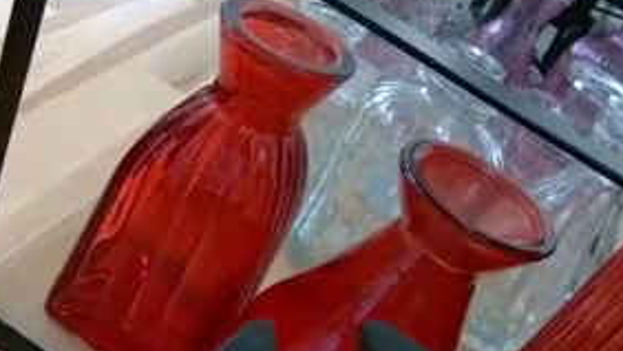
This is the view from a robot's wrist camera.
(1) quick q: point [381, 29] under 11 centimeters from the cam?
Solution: No
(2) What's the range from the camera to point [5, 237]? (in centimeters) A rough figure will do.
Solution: 29 centimeters
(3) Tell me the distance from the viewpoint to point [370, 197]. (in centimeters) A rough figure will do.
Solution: 27 centimeters
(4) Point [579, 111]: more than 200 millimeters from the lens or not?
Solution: Yes
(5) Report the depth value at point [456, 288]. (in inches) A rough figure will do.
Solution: 7 inches
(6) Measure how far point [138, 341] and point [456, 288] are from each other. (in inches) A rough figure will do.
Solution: 4 inches
